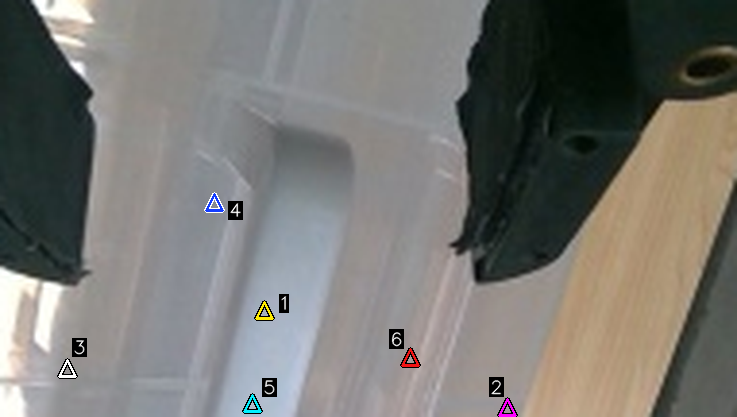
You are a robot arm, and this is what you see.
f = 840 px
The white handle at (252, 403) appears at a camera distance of 12.2 cm.
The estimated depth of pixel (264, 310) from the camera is 11.9 cm.
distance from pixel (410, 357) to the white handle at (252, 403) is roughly 30.8 cm
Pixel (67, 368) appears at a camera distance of 33.6 cm.
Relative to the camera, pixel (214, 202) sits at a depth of 35.0 cm.
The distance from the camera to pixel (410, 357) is 42.4 cm.
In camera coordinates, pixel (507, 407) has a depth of 46.8 cm.
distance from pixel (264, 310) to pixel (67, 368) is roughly 24.8 cm
